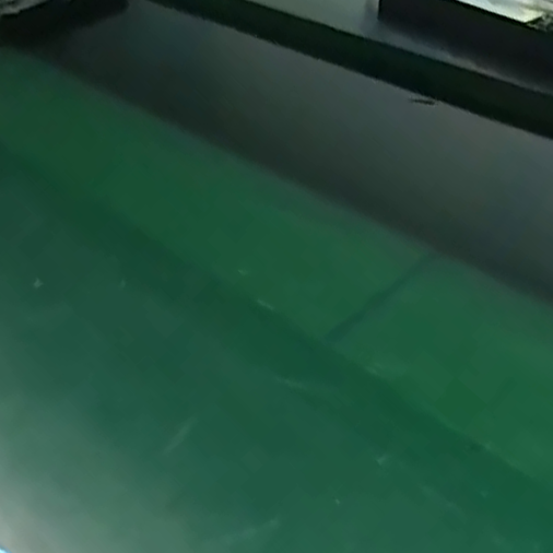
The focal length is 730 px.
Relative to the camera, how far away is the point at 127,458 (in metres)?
0.314

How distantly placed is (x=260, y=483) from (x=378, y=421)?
2.69 inches

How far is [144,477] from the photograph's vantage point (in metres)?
0.310

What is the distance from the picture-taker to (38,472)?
315 mm

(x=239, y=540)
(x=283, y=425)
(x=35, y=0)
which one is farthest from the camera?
(x=35, y=0)

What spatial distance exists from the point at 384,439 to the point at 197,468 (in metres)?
0.086

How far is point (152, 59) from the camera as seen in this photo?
965mm

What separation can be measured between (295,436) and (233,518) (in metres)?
0.047

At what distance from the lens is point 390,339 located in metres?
0.402

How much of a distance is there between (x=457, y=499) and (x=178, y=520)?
118 mm

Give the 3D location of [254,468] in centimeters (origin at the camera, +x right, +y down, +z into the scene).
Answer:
(-1.0, 8.2, 30.9)

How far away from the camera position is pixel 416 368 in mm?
382

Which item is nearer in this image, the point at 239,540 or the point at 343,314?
the point at 239,540

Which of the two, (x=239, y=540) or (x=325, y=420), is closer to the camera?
(x=239, y=540)

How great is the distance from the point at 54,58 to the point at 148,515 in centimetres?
63.7

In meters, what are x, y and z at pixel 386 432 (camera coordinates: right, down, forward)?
(0.051, 0.072, 0.334)

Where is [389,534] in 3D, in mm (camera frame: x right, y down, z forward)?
(46, 105, 290)

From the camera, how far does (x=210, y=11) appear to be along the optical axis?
3.142 ft

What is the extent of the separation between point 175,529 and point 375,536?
0.082 metres

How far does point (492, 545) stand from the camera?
284 millimetres

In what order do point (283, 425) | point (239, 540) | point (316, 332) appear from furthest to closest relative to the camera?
point (316, 332)
point (283, 425)
point (239, 540)

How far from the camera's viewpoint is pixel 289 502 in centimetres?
30.0

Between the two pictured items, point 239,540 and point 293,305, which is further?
point 293,305
